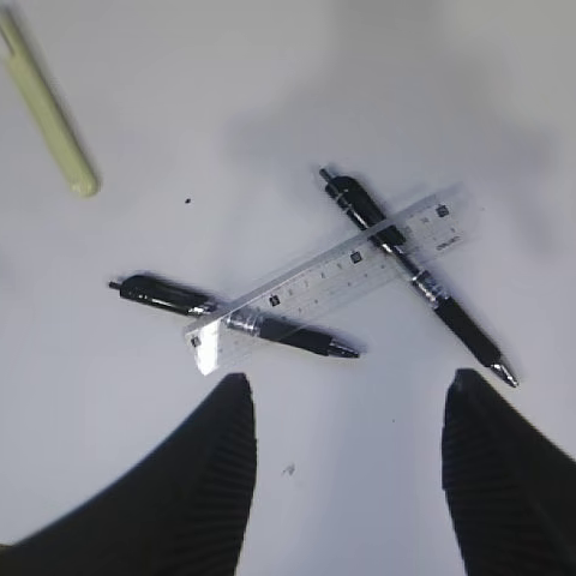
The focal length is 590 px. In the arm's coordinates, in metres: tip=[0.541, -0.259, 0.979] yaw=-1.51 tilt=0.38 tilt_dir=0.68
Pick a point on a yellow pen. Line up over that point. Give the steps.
Yellow pen: pixel (10, 45)
Spot straight below the gripper: (419, 274)
Offset right in the picture: about -0.245 m
Offset up in the picture: about 0.127 m
Picture right, in the arm's axes = (cos(yaw), sin(yaw)) = (cos(-1.51), sin(-1.51)) = (0.061, -0.998)
Picture up, in the arm's axes = (-sin(yaw), cos(yaw)) = (0.998, 0.061)
Move = offset right * picture right + offset up * picture up = -0.245 * (0.061, -0.998) + 0.127 * (0.998, 0.061) = (0.112, 0.252) m
Target = tip + move = (0.541, -0.259) + (0.112, 0.252) = (0.653, -0.007) m
Distance to move = sqrt(0.112^2 + 0.252^2) = 0.276 m
Already lined up (within 0.02 m)? 0.276 >= 0.02, so no
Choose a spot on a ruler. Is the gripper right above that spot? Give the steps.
Ruler: pixel (352, 269)
Spot straight below the gripper: (419, 274)
Offset right in the picture: about -0.035 m
Offset up in the picture: about 0.002 m
Picture right, in the arm's axes = (cos(yaw), sin(yaw)) = (cos(-1.51), sin(-1.51)) = (0.061, -0.998)
Picture up, in the arm's axes = (-sin(yaw), cos(yaw)) = (0.998, 0.061)
Move = offset right * picture right + offset up * picture up = -0.035 * (0.061, -0.998) + 0.002 * (0.998, 0.061) = (0.000, 0.035) m
Target = tip + move = (0.541, -0.259) + (0.000, 0.035) = (0.541, -0.224) m
Distance to move = sqrt(0.000^2 + 0.035^2) = 0.035 m
Lined up (within 0.02 m)? 0.035 >= 0.02, so no
